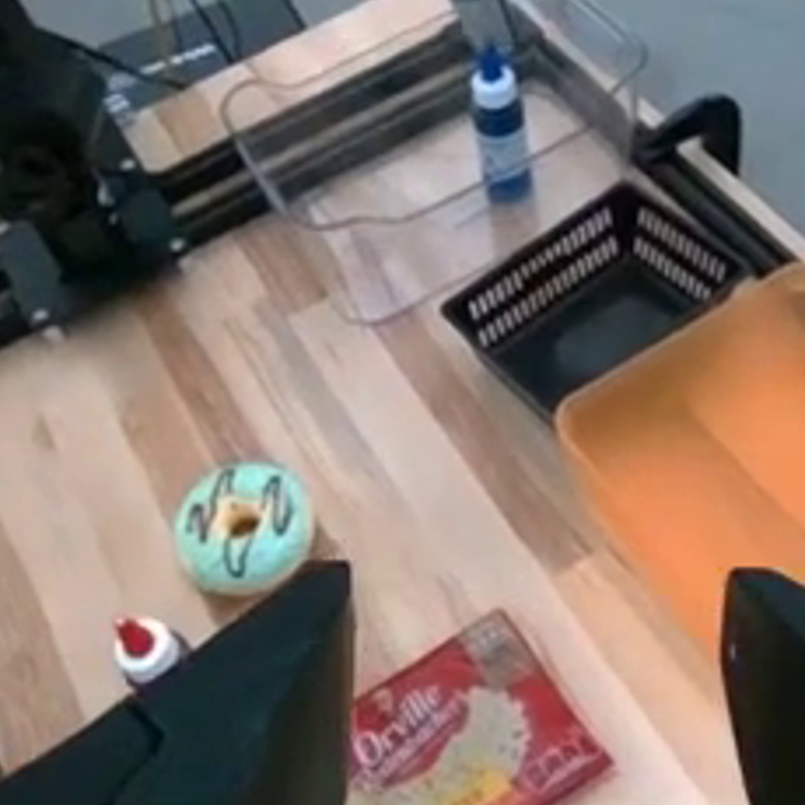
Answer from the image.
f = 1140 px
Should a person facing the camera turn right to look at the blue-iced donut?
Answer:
yes
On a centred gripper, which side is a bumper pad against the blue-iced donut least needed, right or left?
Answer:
right
